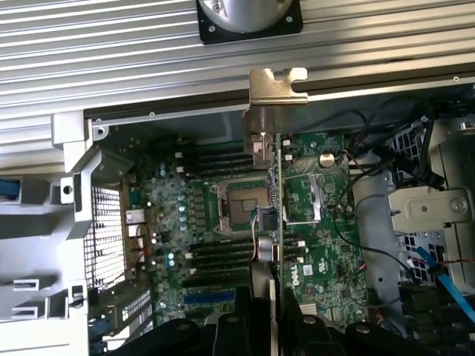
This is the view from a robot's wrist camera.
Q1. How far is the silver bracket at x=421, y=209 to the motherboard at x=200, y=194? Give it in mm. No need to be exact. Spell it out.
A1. two hundred sixty-four millimetres

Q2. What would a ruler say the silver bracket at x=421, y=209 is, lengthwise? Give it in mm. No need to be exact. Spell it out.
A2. eighty-three millimetres

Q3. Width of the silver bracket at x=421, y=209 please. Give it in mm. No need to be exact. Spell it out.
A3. forty-five millimetres

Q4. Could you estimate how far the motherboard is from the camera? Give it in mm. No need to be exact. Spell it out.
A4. four hundred two millimetres

